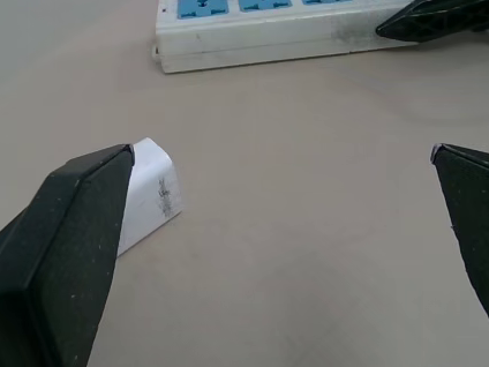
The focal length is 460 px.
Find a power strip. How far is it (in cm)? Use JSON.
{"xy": [329, 15], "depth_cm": 28.3}
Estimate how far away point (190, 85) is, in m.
0.283
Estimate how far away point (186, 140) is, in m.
0.245
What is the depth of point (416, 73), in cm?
27.9
